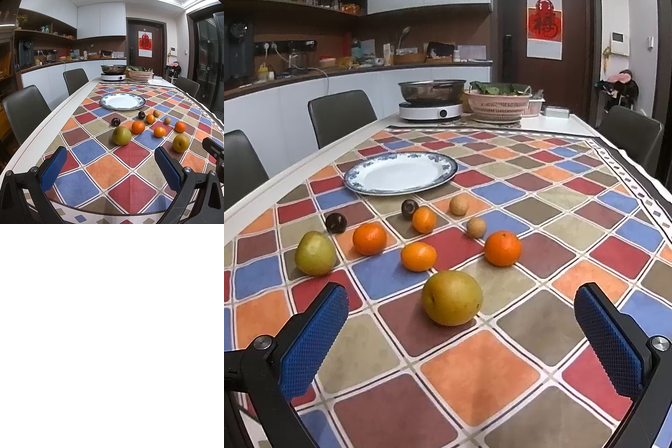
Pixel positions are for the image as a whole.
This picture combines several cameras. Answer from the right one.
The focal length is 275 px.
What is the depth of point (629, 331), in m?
0.07
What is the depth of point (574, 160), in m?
0.59
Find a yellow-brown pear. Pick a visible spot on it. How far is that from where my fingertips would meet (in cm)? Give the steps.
Where the fingertips would meet: pixel (464, 278), depth ~ 12.9 cm
Yellow-brown pear: pixel (452, 298), depth ~ 19.8 cm
Ahead = object depth - fingertip depth = 19.8 - 12.9 = 6.9 cm
Right of the fingertips ~ -0.8 cm
Down from the fingertips ~ 3.5 cm
Straight-line distance = sqrt(ahead**2 + right**2 + down**2) = sqrt(6.9**2 + (-0.8)**2 + 3.5**2) = 7.8 cm
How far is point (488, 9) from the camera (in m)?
1.78
